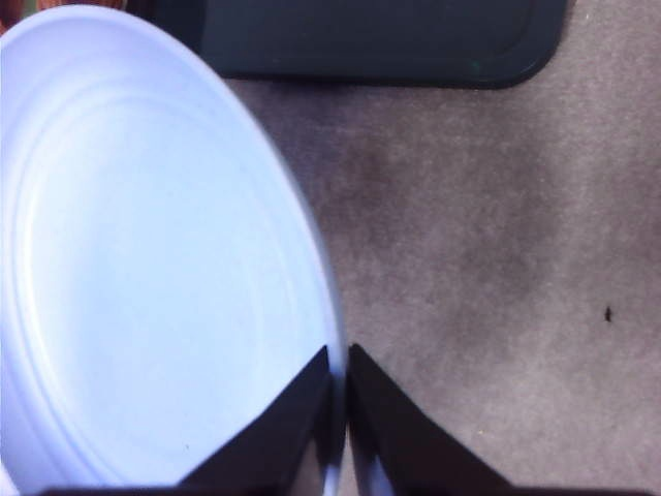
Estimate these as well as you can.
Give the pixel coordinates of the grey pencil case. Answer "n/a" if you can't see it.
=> n/a
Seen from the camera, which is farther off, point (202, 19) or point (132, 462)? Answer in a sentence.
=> My answer is point (202, 19).
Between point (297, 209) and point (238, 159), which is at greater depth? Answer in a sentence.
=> Point (238, 159) is farther.
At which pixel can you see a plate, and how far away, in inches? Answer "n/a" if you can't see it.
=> (156, 258), 6 inches
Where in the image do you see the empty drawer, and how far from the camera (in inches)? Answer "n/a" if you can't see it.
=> n/a
